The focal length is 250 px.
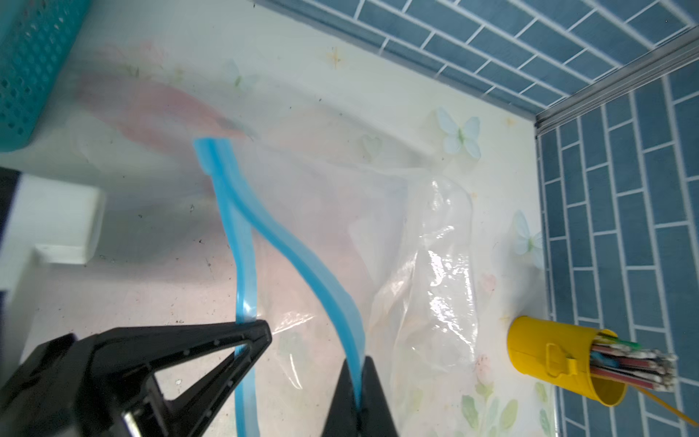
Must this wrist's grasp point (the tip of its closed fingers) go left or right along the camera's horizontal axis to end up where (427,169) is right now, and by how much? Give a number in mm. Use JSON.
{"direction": "right", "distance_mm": 123}

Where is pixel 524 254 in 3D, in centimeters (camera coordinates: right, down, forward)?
(32.7, 4.5, 47.7)

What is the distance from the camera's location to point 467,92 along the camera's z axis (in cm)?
49.5

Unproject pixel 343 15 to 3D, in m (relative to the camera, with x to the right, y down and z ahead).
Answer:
(-0.019, -0.317, 0.390)

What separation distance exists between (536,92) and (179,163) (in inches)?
25.99

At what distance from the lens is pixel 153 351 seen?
0.356 feet

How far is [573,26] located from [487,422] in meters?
0.597

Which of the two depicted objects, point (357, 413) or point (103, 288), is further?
point (103, 288)

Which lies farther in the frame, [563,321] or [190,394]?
[563,321]

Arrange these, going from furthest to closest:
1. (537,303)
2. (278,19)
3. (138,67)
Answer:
(537,303) > (278,19) > (138,67)

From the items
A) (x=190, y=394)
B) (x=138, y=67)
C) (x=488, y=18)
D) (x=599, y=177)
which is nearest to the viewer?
(x=190, y=394)

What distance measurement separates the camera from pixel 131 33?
283 millimetres

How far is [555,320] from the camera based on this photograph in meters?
0.540

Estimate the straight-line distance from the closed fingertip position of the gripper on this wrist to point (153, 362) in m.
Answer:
0.089

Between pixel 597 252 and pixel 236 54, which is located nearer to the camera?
pixel 236 54

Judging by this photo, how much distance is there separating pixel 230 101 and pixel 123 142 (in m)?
0.121

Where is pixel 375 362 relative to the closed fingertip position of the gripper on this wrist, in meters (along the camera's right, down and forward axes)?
(0.028, 0.117, 0.236)

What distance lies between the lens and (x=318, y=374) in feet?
0.999

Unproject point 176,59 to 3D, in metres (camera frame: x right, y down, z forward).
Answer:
(-0.216, -0.191, 0.297)

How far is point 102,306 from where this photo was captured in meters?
0.240

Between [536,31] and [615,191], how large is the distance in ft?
1.067

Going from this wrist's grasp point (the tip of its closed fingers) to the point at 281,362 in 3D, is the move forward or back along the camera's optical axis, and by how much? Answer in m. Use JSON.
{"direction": "forward", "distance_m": 0.197}

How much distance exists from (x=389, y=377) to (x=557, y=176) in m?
0.569

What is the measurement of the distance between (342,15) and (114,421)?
490 mm

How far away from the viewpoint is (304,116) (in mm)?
349

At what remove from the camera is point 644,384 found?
27.6 centimetres

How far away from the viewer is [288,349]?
296mm
